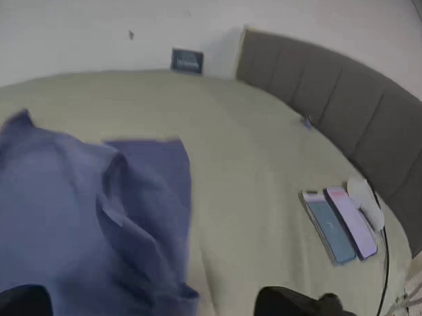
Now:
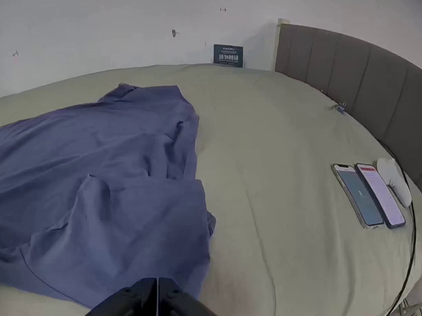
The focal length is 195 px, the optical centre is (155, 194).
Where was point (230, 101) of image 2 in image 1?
[187, 115]
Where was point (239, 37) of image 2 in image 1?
[200, 42]
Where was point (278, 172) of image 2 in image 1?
[240, 208]
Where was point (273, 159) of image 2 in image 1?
[234, 191]
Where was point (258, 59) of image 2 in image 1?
[219, 65]
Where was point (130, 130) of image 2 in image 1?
[69, 158]
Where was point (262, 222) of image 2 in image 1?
[222, 277]
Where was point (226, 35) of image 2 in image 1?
[186, 40]
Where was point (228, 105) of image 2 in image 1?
[184, 122]
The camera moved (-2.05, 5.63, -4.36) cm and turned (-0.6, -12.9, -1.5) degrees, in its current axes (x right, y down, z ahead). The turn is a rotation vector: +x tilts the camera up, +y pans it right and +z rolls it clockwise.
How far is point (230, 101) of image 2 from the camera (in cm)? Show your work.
Match in image 1: (187, 115)
Lens distortion: too large to triangulate
Depth by eye ≈ 44.8 cm
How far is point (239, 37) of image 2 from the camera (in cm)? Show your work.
Match in image 1: (200, 42)
Lens distortion: too large to triangulate
Depth by eye ≈ 78.4 cm
